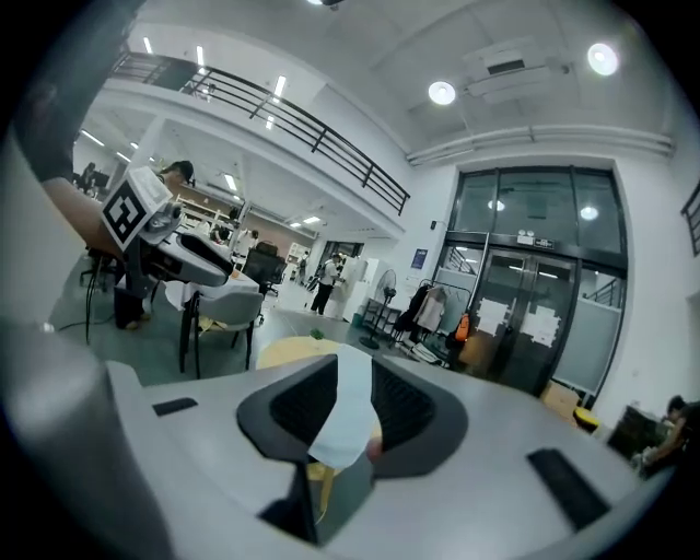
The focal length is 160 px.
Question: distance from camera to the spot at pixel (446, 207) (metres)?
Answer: 3.264

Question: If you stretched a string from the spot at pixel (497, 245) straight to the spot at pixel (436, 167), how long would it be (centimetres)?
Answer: 269.8

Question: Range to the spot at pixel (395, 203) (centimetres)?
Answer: 410.7

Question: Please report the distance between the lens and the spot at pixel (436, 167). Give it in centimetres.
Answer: 372.9

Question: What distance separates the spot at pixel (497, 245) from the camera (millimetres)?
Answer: 2485

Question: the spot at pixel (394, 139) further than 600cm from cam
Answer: no

